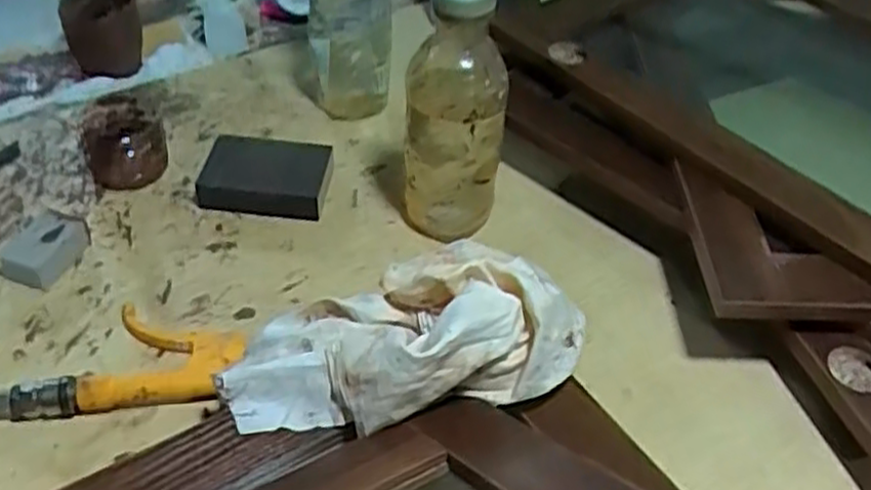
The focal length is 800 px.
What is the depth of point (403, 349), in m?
0.434
